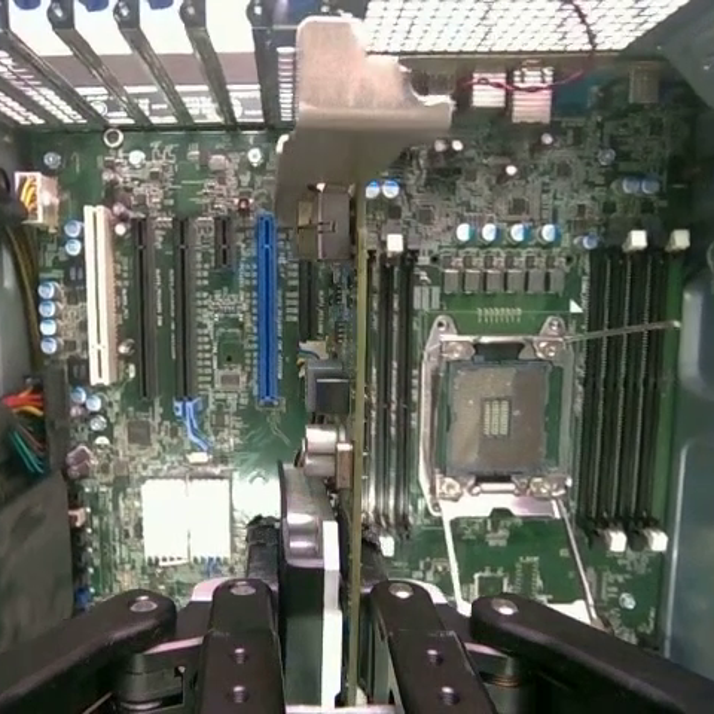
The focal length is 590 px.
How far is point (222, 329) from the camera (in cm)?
29.5
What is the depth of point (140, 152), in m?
0.285
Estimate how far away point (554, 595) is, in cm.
30.7
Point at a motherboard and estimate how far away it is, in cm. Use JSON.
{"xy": [524, 244], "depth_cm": 28.7}
